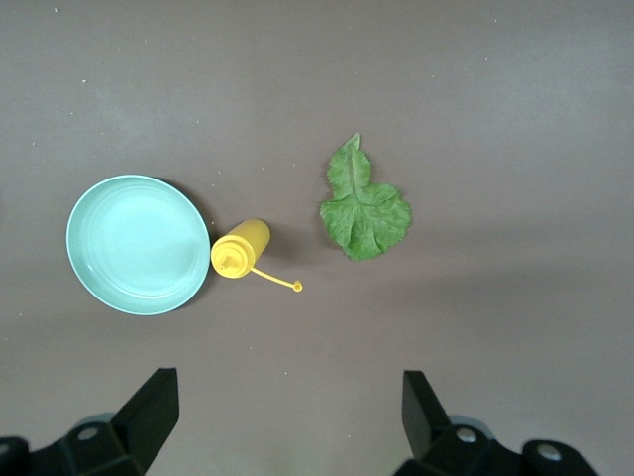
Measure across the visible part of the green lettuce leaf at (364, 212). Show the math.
Physical size ≈ 14.3 cm
Opposite edges: (330, 165), (389, 247)
Apparent size = √((389 − 330)² + (247 − 165)²) = 101 px
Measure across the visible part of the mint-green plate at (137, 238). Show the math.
Physical size ≈ 19.6 cm
Opposite edges: (138, 176), (138, 313)
Apparent size = 313 − 176 = 137 px
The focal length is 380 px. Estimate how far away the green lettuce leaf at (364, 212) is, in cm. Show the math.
Depth = focal length × physical size ÷ apparent size = 380 × 14.3 ÷ 101 = 53.8 cm
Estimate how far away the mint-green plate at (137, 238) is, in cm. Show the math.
Depth = focal length × physical size ÷ apparent size = 380 × 19.6 ÷ 137 = 54.4 cm
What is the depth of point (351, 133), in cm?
52.2
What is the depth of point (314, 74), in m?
0.505
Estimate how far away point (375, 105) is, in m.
0.514
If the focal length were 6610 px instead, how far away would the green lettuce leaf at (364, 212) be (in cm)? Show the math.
Depth = focal length × physical size ÷ apparent size = 6610 × 14.3 ÷ 101 = 935.9 cm
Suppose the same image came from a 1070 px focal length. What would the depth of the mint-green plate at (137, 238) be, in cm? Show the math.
Depth = focal length × physical size ÷ apparent size = 1070 × 19.6 ÷ 137 = 153.1 cm
